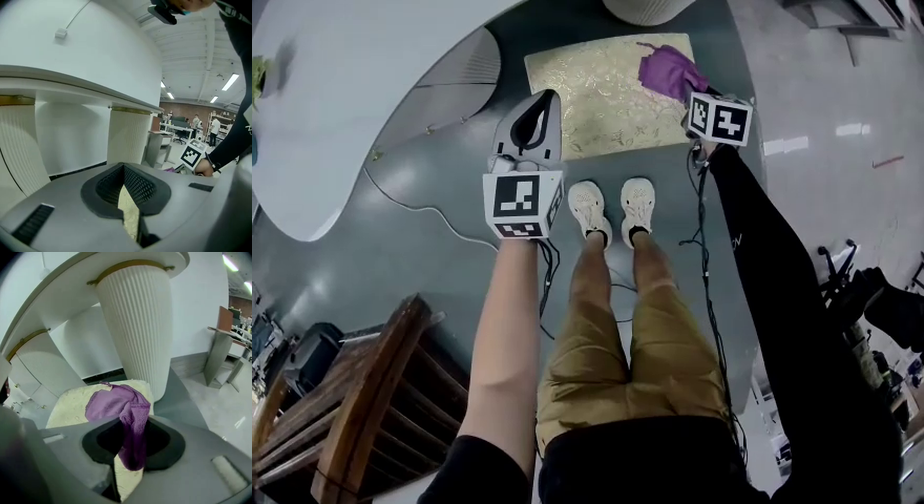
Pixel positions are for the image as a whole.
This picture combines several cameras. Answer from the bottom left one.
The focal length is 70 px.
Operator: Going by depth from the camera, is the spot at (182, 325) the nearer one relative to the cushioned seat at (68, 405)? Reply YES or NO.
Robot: NO
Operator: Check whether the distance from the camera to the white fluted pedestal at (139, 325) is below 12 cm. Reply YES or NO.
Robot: NO
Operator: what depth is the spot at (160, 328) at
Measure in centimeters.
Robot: 19.1
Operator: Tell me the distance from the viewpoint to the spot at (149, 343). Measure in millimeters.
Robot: 228
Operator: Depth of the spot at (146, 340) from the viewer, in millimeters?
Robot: 222
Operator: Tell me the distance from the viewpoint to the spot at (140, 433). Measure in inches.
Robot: 3.3
